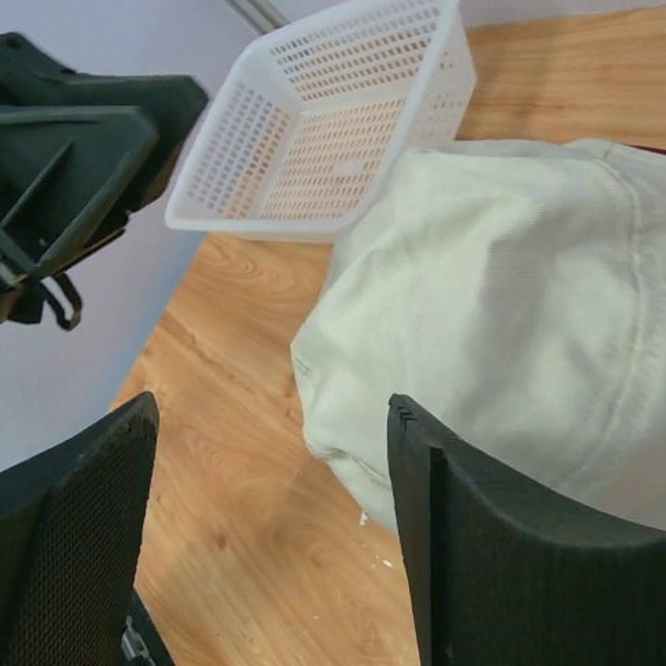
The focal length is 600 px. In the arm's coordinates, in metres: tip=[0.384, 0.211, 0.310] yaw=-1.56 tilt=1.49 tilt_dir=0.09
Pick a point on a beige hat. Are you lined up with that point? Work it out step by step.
Beige hat: pixel (576, 319)
Where the gripper would land if lowered straight down: (632, 586)
Gap right in the image: about 0.061 m, ignoring height (the point only appears left of the landing spot because of the viewpoint)
Gap up in the image: about 0.029 m
Image right, in the arm's axes = (cos(yaw), sin(yaw)) = (cos(-1.56), sin(-1.56)) = (0.011, -1.000)
Image up, in the arm's axes = (-sin(yaw), cos(yaw)) = (1.000, 0.011)
Move = gap right * image right + gap up * image up = 0.061 * (0.011, -1.000) + 0.029 * (1.000, 0.011) = (0.030, -0.061) m
Target = tip + move = (0.384, 0.211) + (0.030, -0.061) = (0.414, 0.150) m
Length of the move = sqrt(0.030^2 + (-0.061)^2) = 0.068 m
Lined up (within 0.02 m)? 0.068 >= 0.02, so no
